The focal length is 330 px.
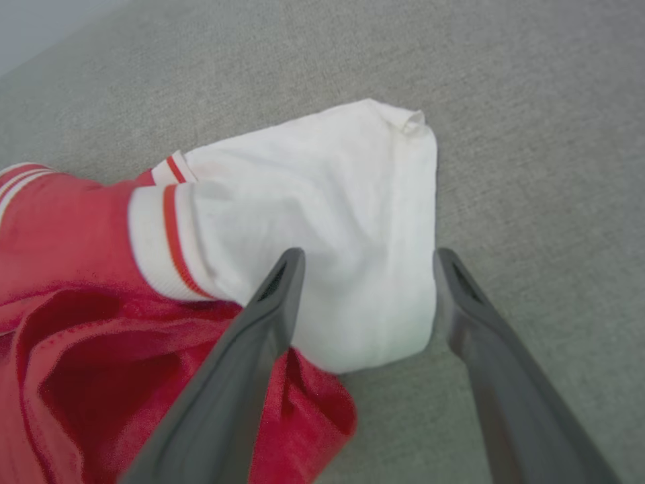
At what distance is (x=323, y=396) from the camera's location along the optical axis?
4.55 inches

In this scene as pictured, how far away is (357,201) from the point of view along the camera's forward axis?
5.56 inches

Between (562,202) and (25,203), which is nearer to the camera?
(562,202)

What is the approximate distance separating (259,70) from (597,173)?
17.8cm

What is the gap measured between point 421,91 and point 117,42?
0.817 feet

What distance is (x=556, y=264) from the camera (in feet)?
0.370

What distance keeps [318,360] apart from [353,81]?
5.33 inches

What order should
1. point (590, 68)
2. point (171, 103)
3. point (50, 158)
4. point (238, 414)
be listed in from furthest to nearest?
1. point (50, 158)
2. point (171, 103)
3. point (590, 68)
4. point (238, 414)

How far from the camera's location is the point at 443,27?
0.533 feet

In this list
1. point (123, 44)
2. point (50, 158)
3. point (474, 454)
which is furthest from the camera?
point (123, 44)

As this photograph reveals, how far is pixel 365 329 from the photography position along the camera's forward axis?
12.5cm

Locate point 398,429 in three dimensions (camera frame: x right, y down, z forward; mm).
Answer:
(27, 68, 116)

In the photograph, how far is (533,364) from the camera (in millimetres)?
64

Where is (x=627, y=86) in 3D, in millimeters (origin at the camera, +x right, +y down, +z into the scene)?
(133, -68, 123)

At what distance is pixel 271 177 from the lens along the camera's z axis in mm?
149

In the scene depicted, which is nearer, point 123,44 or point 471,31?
point 471,31

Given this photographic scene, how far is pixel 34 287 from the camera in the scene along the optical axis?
128 millimetres

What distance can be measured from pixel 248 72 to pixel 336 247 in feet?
0.413

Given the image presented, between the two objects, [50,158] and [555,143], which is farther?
[50,158]

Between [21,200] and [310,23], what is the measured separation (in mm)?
170

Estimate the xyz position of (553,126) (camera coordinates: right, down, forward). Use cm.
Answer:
(9.8, -5.0, 12.8)

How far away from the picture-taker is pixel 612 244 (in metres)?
0.109

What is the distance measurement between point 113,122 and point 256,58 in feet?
0.326
